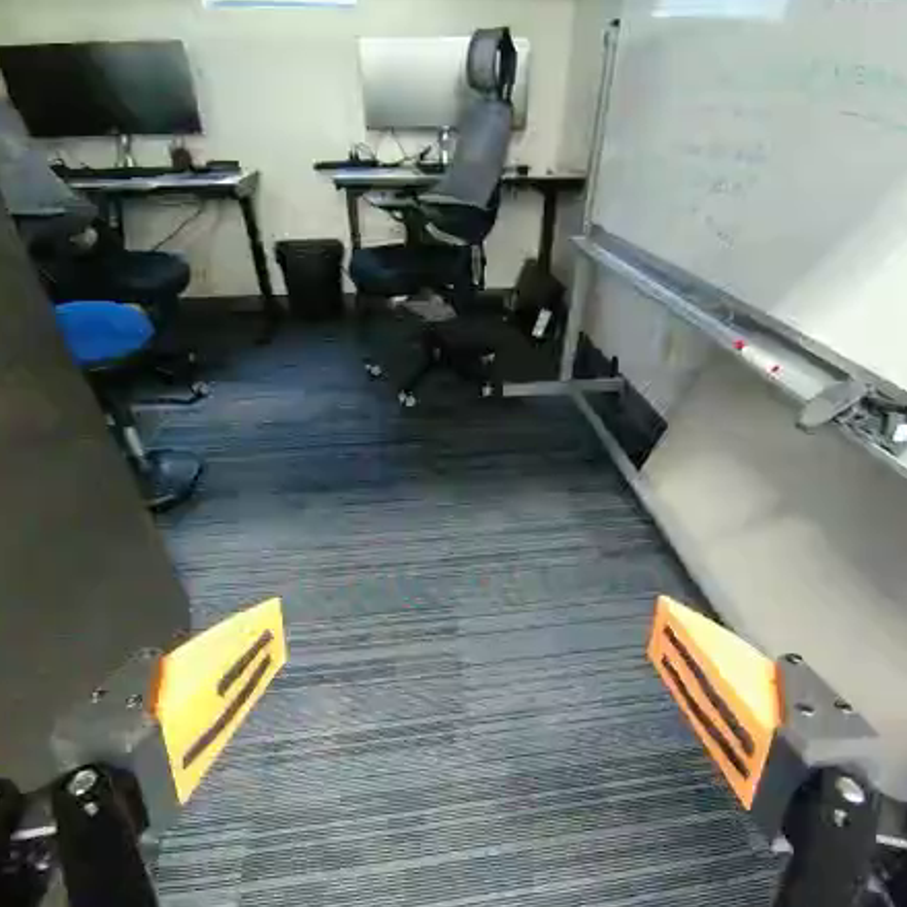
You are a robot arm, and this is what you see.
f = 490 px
When the blue stool and the whiteboard are compared by distance to the camera, the closer is the whiteboard.
